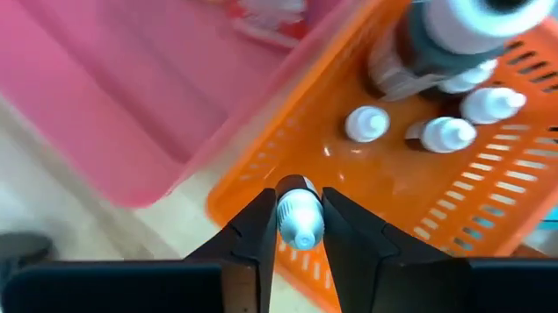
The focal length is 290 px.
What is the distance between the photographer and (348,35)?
4.61 inches

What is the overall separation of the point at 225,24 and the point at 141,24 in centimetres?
5.5

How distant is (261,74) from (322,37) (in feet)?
0.234

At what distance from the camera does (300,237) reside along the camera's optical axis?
8.7 cm

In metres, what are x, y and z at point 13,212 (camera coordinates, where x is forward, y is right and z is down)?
(0.193, -0.181, 0.038)

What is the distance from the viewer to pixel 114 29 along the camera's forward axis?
0.603 feet

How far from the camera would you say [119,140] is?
6.27 inches

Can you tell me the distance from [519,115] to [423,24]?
10.3 centimetres

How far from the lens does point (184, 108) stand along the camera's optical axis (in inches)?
7.21

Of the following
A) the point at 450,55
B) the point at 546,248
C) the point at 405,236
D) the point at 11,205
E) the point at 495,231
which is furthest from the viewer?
the point at 11,205

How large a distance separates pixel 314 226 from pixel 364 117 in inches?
2.63

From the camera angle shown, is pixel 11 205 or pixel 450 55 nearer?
pixel 450 55

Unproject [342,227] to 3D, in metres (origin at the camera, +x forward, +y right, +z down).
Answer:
(0.081, 0.018, 0.020)

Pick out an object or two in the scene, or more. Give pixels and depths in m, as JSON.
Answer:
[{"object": "small white-capped bottle", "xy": [300, 221], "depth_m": 0.089}, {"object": "orange basket", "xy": [410, 181], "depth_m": 0.175}]

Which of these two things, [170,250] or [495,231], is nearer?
[495,231]

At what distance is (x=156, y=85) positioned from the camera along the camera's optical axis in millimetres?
184

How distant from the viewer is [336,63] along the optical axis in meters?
0.135

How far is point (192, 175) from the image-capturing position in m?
0.185
